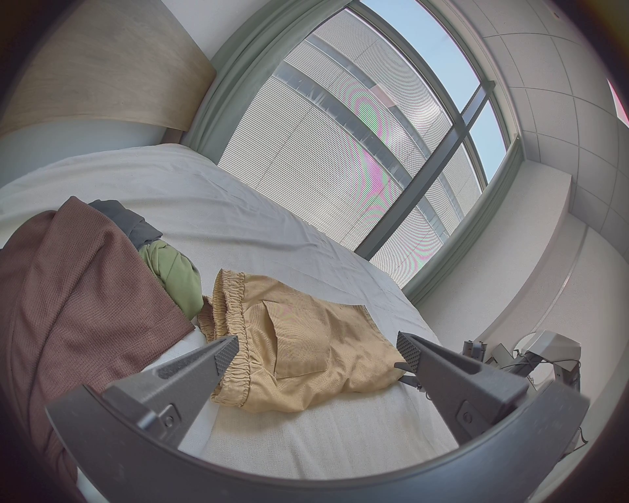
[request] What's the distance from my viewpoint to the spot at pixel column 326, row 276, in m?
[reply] 0.608 m.
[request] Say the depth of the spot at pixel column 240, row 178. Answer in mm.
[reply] 1010 mm.
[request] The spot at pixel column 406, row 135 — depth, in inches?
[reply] 43.2 in.
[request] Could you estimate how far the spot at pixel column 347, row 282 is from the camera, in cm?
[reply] 69.4 cm.
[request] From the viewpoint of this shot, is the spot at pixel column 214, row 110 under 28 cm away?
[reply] No.
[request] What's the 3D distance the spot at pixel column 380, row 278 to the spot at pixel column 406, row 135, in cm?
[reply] 117.0 cm.
